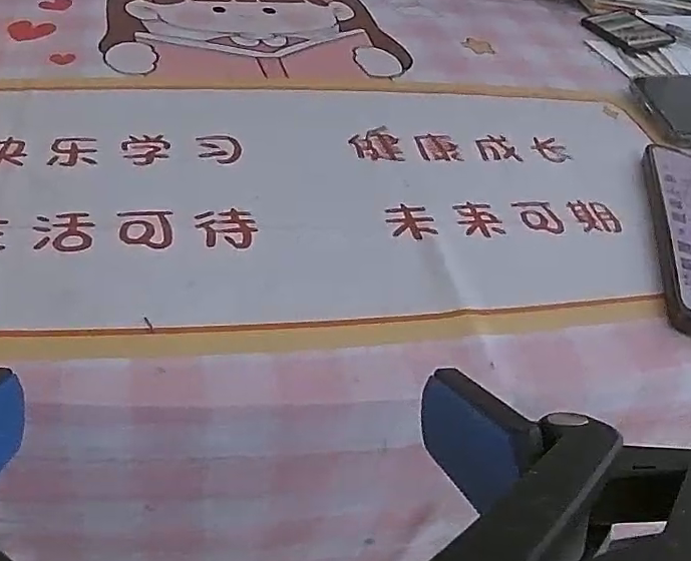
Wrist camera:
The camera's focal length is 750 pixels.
How much farther the spot at pixel (594, 85) is than the pink checked tablecloth seen at (207, 399) from the camera: 25.8 cm.
The estimated depth of the spot at pixel (509, 541) from the camera is 7.0 cm.
The spot at pixel (206, 149) lies at roughly 37.5 cm from the camera.
The spot at pixel (152, 153) sits 36.5 cm from the camera.
From the viewpoint of this photo, the spot at pixel (178, 138) is 37.9 cm away.
Seen from the camera, the spot at pixel (376, 41) lies at a depth of 51.2 cm.
The camera is separated from the spot at pixel (580, 149) by 44.5 cm.
